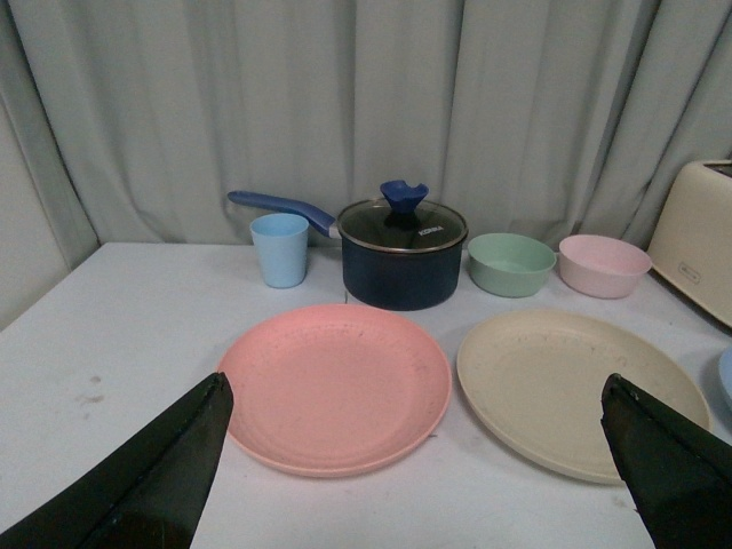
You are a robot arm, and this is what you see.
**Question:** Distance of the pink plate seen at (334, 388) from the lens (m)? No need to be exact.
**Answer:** 0.46 m

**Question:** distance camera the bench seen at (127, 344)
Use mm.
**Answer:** 522 mm

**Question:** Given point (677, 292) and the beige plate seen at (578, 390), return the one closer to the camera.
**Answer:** The beige plate seen at (578, 390)

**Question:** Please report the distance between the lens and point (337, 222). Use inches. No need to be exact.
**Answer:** 24 in

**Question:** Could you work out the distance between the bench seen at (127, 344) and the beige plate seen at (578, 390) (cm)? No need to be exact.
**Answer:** 49 cm

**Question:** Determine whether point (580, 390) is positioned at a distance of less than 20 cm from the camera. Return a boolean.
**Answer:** False

